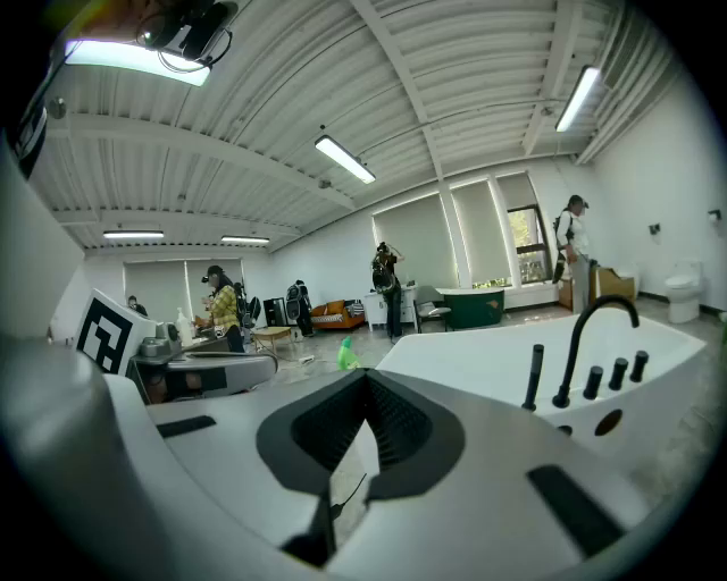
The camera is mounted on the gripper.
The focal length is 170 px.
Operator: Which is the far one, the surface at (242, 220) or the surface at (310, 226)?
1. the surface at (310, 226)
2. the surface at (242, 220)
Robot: 1
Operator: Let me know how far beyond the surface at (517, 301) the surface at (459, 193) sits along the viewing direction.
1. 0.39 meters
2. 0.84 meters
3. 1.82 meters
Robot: 1
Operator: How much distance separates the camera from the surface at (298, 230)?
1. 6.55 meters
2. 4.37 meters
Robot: 2
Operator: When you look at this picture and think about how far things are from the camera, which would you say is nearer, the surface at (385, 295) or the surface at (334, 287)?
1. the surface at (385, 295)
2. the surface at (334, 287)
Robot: 1
